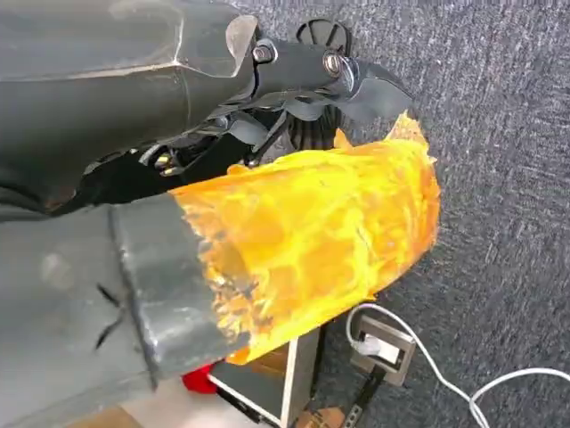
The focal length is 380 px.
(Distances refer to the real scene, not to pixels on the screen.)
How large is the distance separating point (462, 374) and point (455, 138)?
0.41 meters

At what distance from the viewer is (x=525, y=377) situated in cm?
59.3

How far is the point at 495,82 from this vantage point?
515 millimetres

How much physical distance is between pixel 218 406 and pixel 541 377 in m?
0.71

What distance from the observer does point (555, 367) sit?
565 mm

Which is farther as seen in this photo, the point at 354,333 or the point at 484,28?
the point at 354,333

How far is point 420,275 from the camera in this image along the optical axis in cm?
64.9

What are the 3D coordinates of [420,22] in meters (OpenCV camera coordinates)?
(0.200, -0.281, 0.545)

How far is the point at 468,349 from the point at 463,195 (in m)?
0.28

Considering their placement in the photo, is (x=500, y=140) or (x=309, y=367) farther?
(x=309, y=367)

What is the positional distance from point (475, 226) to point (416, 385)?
339mm

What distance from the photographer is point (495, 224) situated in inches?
22.11

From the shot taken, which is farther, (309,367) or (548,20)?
(309,367)

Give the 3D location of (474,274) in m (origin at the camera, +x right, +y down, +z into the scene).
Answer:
(0.309, 0.099, 0.599)

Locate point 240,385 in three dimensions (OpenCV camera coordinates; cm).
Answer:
(-10.1, 39.0, 87.3)

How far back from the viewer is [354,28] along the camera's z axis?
60.1cm

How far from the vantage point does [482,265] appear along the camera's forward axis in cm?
58.8

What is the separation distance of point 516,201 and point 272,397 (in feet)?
2.06

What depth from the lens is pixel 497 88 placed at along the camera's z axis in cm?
51.5

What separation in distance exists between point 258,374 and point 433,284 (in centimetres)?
46.7

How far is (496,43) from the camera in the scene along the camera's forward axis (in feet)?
1.65
